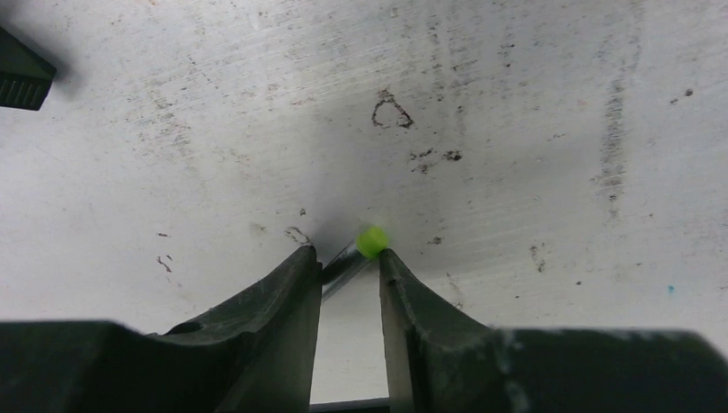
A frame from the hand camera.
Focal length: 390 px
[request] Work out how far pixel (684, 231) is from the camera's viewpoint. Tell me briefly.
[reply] Approximately 134 mm.
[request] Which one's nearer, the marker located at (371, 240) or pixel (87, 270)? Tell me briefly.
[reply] It looks like the marker located at (371, 240) is nearer.
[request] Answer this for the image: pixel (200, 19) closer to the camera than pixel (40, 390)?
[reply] no
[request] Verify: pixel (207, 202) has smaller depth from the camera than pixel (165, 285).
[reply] yes
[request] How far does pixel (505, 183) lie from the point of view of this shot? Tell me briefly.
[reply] Roughly 130 mm from the viewpoint.
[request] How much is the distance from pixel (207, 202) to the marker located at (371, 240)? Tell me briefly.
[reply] Looks like 63 mm.
